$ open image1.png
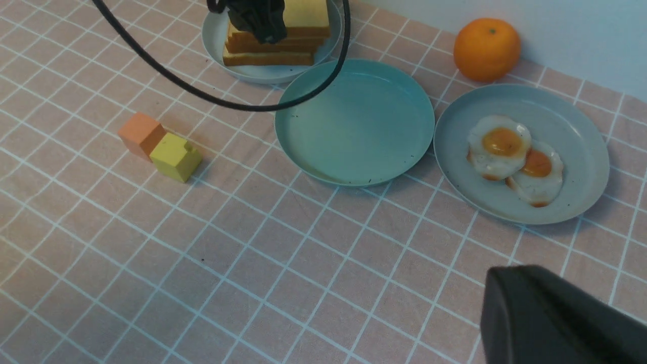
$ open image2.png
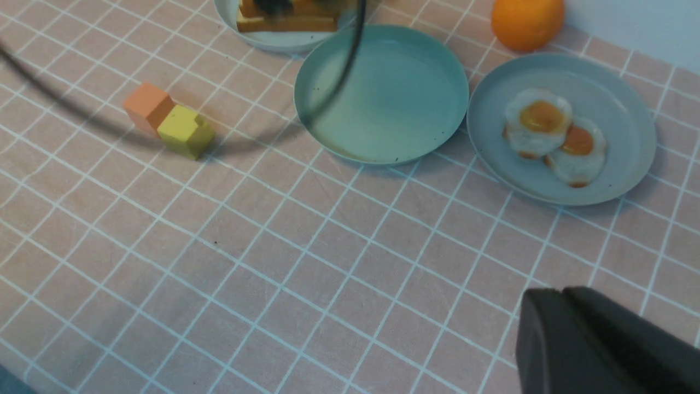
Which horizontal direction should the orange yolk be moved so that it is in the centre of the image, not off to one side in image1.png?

left

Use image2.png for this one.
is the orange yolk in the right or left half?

right

